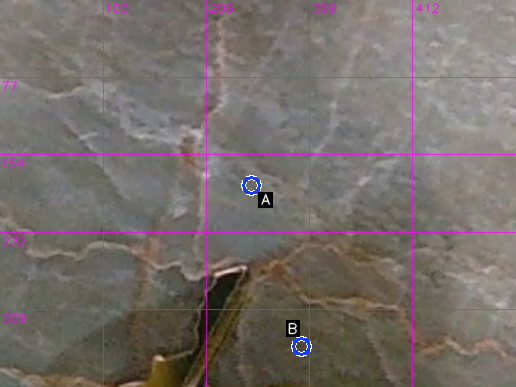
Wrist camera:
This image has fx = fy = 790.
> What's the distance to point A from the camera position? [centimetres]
Roughly 8.6cm.
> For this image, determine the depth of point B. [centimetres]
Roughly 9.3cm.
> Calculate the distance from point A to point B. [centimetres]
Roughly 2.0cm.
